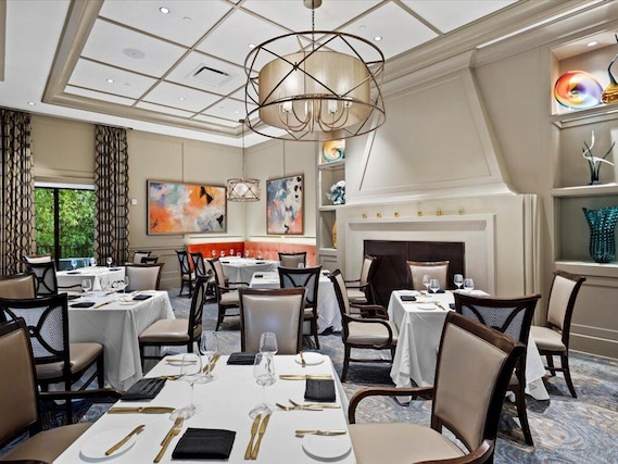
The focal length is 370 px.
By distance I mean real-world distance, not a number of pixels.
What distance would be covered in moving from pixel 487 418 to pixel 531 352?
1.81m

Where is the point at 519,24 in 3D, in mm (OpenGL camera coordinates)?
(2313, 2281, -4154)

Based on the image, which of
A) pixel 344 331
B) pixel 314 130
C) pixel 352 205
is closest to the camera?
pixel 314 130

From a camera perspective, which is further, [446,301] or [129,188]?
[129,188]

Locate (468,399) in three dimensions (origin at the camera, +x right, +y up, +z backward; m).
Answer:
(0.64, -0.68, -1.52)

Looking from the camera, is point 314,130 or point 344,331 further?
point 344,331

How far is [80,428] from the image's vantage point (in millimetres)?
1664

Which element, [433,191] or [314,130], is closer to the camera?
[314,130]

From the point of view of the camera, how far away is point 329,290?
190 inches

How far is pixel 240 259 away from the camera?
761cm

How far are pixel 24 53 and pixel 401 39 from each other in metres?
4.65

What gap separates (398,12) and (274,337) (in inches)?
153

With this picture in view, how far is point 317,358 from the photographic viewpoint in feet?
6.63

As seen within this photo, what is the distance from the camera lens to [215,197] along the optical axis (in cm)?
924

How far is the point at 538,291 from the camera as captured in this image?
4.29 meters

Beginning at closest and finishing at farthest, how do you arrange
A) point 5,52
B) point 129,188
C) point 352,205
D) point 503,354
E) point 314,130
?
point 503,354 → point 314,130 → point 5,52 → point 352,205 → point 129,188

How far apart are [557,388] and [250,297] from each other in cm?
273

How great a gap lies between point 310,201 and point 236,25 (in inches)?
166

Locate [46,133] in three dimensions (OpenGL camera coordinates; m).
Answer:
(-4.97, 1.87, -6.86)

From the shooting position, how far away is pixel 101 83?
5.74m

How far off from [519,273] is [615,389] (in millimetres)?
1396

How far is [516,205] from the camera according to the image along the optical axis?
167 inches

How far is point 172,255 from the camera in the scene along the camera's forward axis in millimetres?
8413
